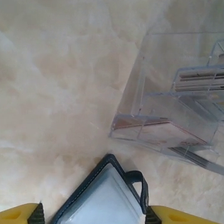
Measured left/right from the fingertips, the thin white-grey plastic credit cards seen at (223,84) sits 90 mm to the right.
In the tool frame, the thin white-grey plastic credit cards seen at (223,84)'s up/down displacement from the approach line is 23 mm up.
To be level with the thin white-grey plastic credit cards seen at (223,84), the gripper must still advance 100 mm.
